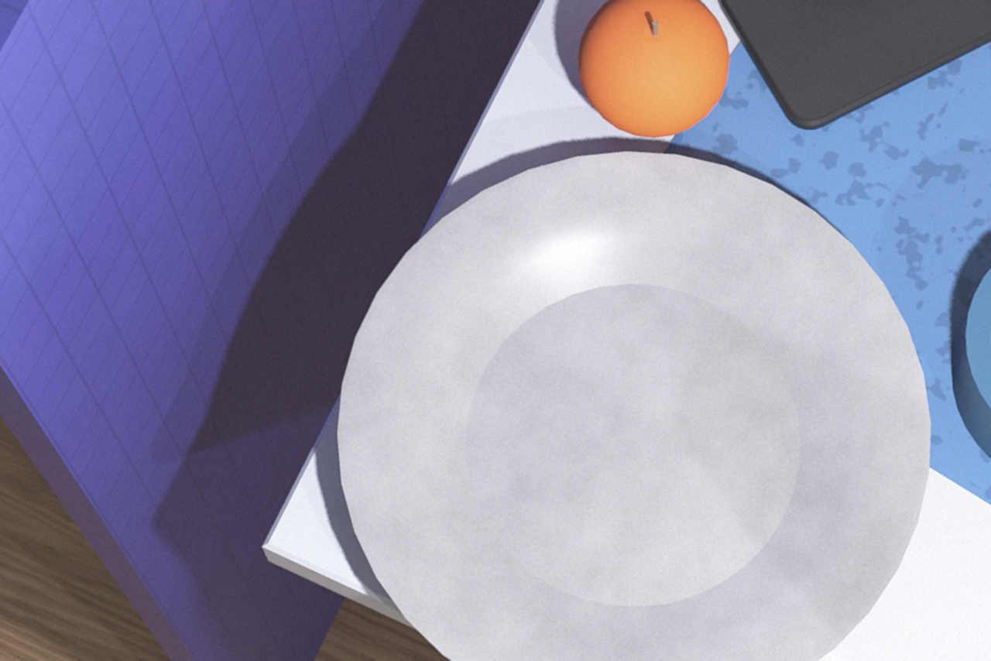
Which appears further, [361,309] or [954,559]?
[361,309]

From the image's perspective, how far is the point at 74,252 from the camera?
3.426ft

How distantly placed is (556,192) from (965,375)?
18.0 cm

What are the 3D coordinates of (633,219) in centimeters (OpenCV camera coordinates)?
(5.6, -4.5, 119.3)

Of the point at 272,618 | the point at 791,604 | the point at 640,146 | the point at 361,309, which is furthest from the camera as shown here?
the point at 272,618

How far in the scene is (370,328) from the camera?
1.171 meters

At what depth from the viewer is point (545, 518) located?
1.166 m

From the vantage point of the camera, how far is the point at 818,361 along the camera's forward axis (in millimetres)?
1177

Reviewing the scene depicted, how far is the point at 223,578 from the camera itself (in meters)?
1.497

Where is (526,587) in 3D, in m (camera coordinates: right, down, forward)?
(0.012, 0.101, 1.156)

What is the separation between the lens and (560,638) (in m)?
1.144

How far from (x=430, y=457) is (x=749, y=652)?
14.8 cm

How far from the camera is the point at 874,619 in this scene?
1155 mm

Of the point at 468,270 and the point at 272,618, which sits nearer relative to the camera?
the point at 468,270

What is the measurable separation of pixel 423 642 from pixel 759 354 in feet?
2.304

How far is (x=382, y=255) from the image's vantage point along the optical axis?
60.35 inches

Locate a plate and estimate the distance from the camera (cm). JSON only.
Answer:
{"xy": [634, 422], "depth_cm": 117.7}

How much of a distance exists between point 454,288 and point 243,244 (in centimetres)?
11.9
